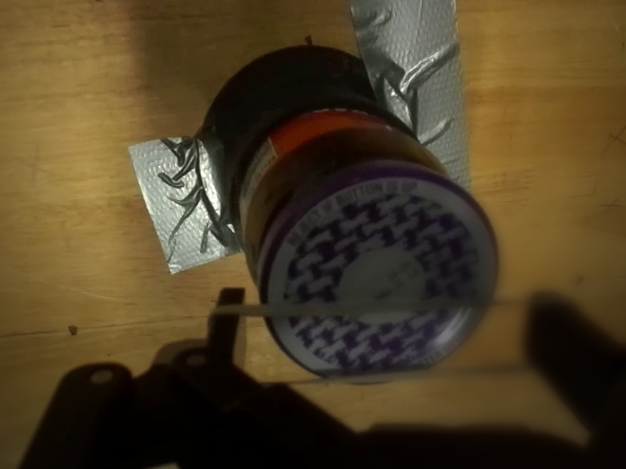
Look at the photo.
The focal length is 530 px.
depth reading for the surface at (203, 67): 240 millimeters
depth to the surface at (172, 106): 244 millimeters
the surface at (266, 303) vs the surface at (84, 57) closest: the surface at (266, 303)
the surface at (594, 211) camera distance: 303 millimeters
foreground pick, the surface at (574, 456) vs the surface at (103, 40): the surface at (574, 456)
